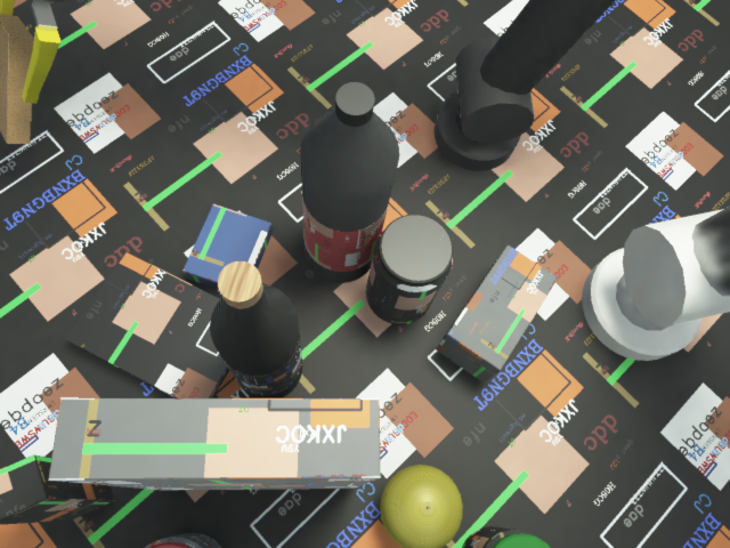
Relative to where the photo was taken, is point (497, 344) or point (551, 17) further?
point (497, 344)

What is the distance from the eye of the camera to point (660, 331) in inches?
29.25

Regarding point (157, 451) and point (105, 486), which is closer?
point (157, 451)

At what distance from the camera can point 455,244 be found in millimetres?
800

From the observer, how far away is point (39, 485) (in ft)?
1.656

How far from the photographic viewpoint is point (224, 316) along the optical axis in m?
0.517

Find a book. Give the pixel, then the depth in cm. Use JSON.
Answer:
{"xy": [153, 330], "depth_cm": 71.5}

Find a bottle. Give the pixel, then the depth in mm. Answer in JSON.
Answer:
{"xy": [346, 184], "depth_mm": 546}

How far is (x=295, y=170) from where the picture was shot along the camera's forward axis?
819 mm

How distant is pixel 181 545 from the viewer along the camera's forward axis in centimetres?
55.9

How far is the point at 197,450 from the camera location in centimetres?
40.6

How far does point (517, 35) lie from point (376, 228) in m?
0.245

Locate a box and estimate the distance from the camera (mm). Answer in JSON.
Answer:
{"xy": [14, 79], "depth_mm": 673}

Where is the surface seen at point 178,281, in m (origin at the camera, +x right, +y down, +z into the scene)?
(-0.214, 0.008, 0.736)

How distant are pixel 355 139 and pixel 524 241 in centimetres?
36.4

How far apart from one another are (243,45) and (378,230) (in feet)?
1.266

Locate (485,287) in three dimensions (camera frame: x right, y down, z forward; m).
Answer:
(0.132, 0.014, 0.705)

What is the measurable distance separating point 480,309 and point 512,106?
0.752 feet

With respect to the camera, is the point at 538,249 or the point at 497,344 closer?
the point at 497,344

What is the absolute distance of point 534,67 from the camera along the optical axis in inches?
26.53
